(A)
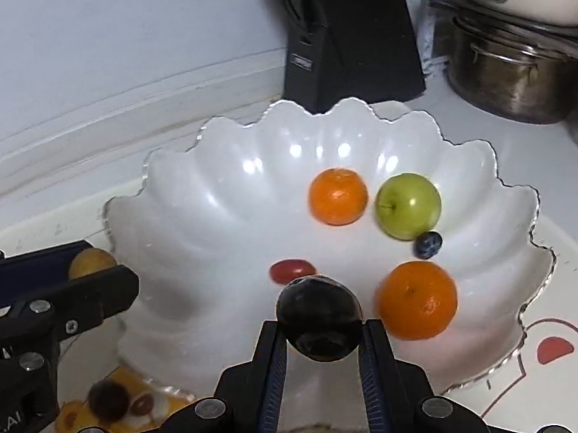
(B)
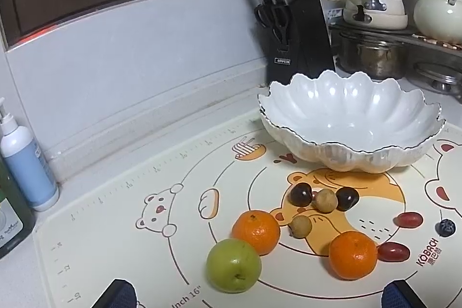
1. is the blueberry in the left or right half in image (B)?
right
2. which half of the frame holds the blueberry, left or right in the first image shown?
right
